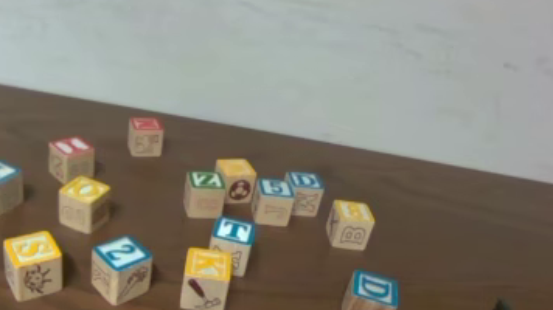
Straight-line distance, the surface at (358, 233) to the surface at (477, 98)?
28.4 cm
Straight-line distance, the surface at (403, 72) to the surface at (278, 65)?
14.2 cm
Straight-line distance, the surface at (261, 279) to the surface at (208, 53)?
30.7 cm
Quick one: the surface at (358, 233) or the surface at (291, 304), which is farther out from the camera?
the surface at (358, 233)
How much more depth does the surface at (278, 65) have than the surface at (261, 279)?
22.1 cm
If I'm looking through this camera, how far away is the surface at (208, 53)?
58.8 cm
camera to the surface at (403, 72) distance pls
60.6 cm
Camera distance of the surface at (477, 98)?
62.1 cm
